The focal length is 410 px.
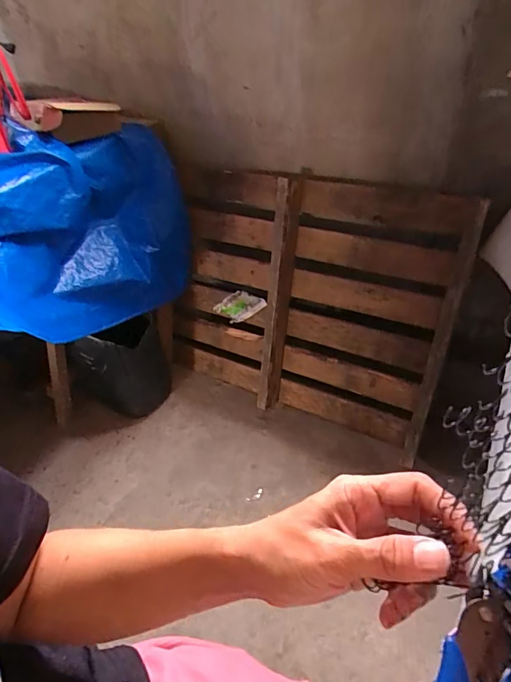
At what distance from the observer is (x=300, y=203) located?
3.788 feet

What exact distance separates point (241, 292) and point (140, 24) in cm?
76.2

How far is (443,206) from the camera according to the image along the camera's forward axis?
98.0 centimetres

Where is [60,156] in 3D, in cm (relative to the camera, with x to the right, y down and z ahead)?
(-47.9, -45.1, 101.1)

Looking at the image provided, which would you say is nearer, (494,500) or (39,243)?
(494,500)

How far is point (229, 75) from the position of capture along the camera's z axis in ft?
3.466

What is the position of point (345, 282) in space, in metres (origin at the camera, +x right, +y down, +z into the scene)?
(0.256, -0.167, 1.170)

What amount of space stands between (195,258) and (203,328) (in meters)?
0.250

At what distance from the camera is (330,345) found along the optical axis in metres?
1.250

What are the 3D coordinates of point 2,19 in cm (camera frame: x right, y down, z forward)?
(-79.3, -100.9, 129.6)

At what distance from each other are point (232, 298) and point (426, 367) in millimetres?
628

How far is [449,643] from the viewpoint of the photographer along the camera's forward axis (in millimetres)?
171

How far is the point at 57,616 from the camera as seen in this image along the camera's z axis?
0.282 m

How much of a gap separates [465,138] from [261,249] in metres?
0.586

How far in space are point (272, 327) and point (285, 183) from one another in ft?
1.389

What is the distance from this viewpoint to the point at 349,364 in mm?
1235

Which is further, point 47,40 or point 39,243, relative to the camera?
point 47,40

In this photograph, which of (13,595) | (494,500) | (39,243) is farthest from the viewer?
(39,243)

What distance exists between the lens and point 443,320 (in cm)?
105.6

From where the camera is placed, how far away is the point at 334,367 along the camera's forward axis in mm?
1260

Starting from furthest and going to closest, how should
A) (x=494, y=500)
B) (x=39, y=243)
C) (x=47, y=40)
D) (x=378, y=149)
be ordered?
1. (x=47, y=40)
2. (x=378, y=149)
3. (x=39, y=243)
4. (x=494, y=500)

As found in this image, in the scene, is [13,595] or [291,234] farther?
[291,234]

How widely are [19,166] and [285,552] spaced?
1039 mm
